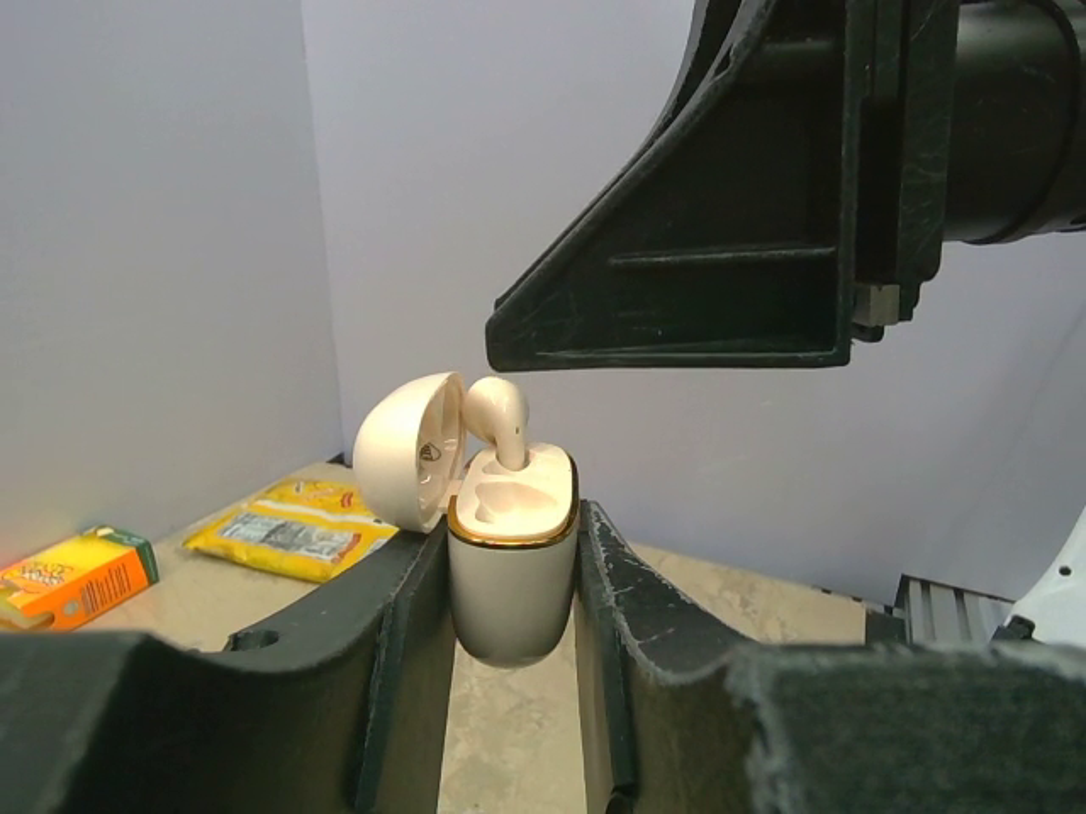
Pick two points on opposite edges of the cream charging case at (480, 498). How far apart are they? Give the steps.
True size ≈ 5.1 cm
Opposite edges: (403, 385), (565, 623)
Apparent size = √((565 - 403)² + (623 - 385)²) = 288 px
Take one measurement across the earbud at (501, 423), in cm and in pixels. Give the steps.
True size ≈ 1.3 cm
Opposite edges: (467, 423), (525, 423)
Apparent size = 525 - 467 = 58 px
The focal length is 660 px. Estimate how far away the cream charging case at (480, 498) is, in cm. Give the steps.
Distance from the camera = focal length · true size / apparent size = 660 · 5.1 / 288 = 11.7 cm
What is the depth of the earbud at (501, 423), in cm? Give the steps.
Distance from the camera = focal length · true size / apparent size = 660 · 1.3 / 58 = 14.8 cm
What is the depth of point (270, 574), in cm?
65.7
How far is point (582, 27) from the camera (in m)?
0.641
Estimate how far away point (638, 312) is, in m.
0.151
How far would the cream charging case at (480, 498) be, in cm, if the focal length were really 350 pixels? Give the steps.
Distance from the camera = focal length · true size / apparent size = 350 · 5.1 / 288 = 6.2 cm
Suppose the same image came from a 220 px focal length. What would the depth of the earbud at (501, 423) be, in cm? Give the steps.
Distance from the camera = focal length · true size / apparent size = 220 · 1.3 / 58 = 4.9 cm
